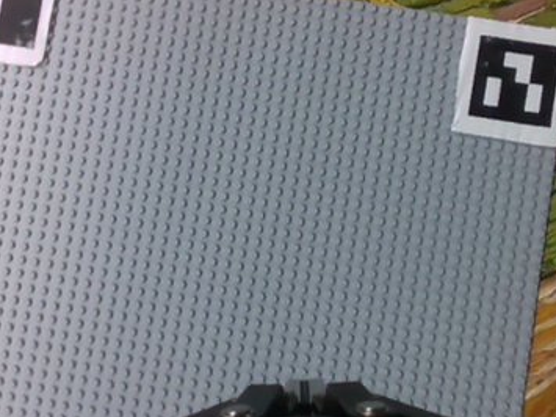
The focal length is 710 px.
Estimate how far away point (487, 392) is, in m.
0.413
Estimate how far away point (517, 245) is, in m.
0.420
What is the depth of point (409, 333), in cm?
41.5
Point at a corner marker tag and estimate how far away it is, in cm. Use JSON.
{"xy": [517, 57], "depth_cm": 42.6}
